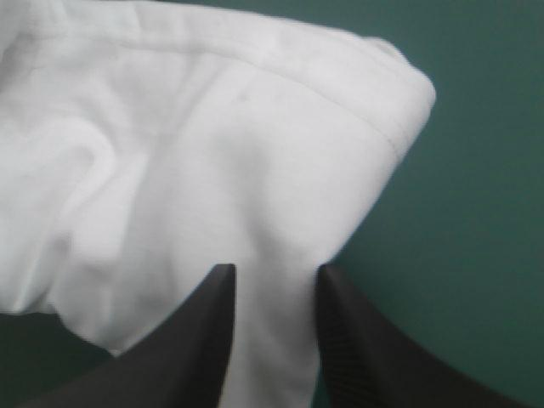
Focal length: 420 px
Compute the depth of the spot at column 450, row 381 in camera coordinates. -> 2.7 inches.
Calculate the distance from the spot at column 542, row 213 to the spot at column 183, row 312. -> Straight line: 7.6 inches.
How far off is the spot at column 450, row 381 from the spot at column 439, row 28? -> Around 8.2 inches, point to point.
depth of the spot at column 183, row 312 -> The camera is 3.6 inches from the spot at column 183, row 312.
